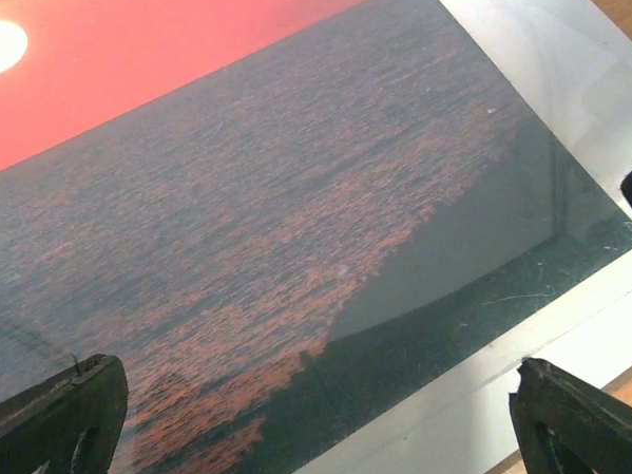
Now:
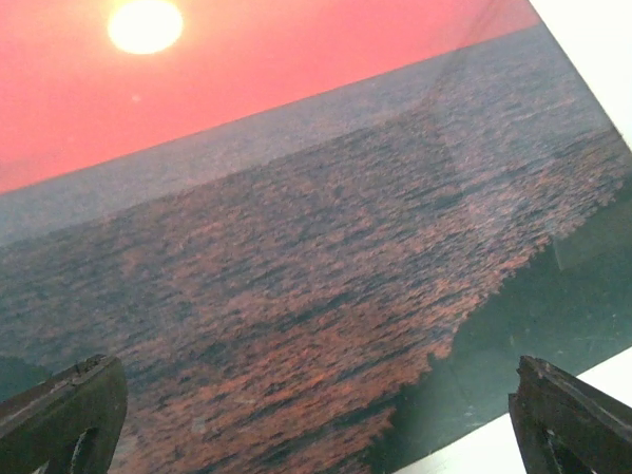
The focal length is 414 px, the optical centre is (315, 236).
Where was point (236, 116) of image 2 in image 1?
[87, 127]
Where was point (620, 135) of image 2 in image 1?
[509, 82]
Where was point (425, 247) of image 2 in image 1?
[294, 235]
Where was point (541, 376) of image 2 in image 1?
on the gripper
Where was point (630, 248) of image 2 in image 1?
[528, 203]
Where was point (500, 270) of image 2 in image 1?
[380, 249]
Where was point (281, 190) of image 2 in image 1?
[135, 198]
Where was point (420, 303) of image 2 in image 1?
[290, 298]
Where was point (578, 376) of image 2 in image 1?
[475, 355]
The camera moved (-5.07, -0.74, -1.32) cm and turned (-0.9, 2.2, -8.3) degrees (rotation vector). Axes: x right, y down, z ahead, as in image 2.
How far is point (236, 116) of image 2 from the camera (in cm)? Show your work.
Same point in image 1: (87, 127)
Lens distortion: small
Corrected for the turn = (87, 127) rotated by (0.9, -2.2, 8.3) degrees = (84, 84)
Shift in x = 84 - 236 = -152 px
Pixels from centre = 84 - 315 = -231 px
Depth = (focal length * move right - pixels from centre * move ahead) / shift = (414 * (-5.07) - (-231) * (-1.32)) / (-152) = (-2098.98 - 304.92) / (-152) = -2403.9 / (-152) = 15.8 cm
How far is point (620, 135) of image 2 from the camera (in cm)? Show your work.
Same point in image 1: (509, 82)
Lens distortion: small
Corrected for the turn = (509, 82) rotated by (0.9, -2.2, 8.3) degrees = (511, 106)
Shift in x = 511 - 620 = -109 px
Pixels from centre = 511 - 315 = 196 px
Depth = (focal length * move right - pixels from centre * move ahead) / shift = (414 * (-5.07) - 196 * (-1.32)) / (-109) = (-2098.98 - (-258.72)) / (-109) = -1840.26 / (-109) = 16.9 cm
